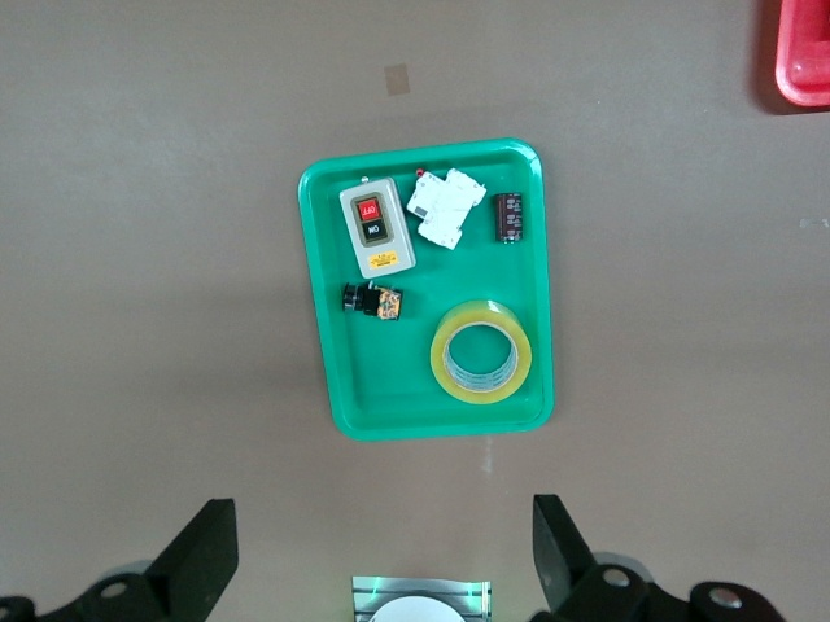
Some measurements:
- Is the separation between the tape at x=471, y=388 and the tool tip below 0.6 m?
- Yes.
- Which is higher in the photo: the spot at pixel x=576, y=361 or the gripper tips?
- The spot at pixel x=576, y=361.
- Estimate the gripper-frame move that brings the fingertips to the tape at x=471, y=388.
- Right 0.069 m, then down 0.054 m, then forward 0.400 m.
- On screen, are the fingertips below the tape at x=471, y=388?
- Yes.
